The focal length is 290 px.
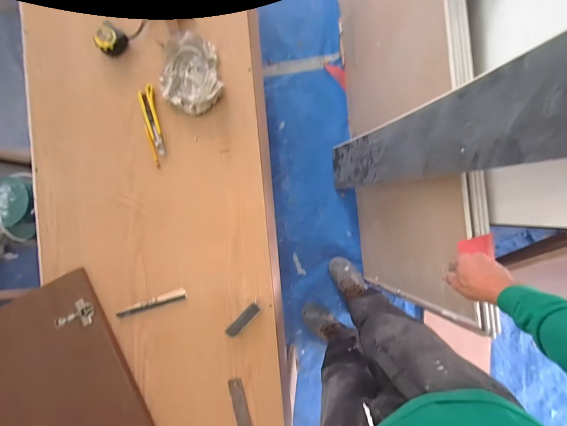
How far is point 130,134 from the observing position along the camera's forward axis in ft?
2.64

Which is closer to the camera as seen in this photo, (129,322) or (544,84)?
(544,84)

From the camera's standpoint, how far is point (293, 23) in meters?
1.30

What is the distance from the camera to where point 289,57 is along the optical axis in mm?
1337

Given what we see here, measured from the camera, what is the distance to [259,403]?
717 millimetres

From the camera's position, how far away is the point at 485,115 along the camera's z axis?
56.4 centimetres

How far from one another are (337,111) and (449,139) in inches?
28.75

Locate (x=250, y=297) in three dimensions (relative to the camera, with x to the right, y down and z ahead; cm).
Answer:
(-8.0, 20.7, 72.1)

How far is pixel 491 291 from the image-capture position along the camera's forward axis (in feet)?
1.68

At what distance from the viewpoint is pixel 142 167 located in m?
0.76

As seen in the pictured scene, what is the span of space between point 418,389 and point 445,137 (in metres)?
0.52

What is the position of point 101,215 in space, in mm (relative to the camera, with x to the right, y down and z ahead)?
(-483, 6, 778)

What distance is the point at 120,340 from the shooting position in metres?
0.75

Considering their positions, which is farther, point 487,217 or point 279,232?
point 279,232

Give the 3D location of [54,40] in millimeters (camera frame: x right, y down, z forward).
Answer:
(-598, -451, 767)

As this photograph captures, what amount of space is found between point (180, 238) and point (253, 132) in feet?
1.06

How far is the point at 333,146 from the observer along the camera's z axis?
132.4 centimetres

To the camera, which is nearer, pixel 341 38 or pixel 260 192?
pixel 260 192

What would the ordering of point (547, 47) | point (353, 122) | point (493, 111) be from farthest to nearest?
point (353, 122) → point (493, 111) → point (547, 47)

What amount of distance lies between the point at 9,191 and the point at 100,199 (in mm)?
557

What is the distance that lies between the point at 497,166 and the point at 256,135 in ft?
1.68

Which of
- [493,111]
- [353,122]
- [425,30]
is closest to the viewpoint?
[493,111]

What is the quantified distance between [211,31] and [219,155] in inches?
12.14
